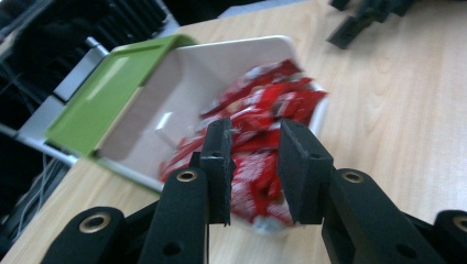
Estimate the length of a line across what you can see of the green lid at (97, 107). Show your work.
Physical size ≈ 14.5 cm
Opposite edges: (62, 146), (162, 37)
Size in the image = sqrt((162 - 62)^2 + (146 - 37)^2) = 148 px
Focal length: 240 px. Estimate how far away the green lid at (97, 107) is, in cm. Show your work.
Distance from the camera = focal length * physical size / size in the image = 240 * 14.5 / 148 = 23.5 cm
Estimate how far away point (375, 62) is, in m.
0.262
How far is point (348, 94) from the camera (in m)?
0.257
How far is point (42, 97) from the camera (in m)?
1.305
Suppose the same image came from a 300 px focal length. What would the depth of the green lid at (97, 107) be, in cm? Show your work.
Distance from the camera = focal length * physical size / size in the image = 300 * 14.5 / 148 = 29.4 cm
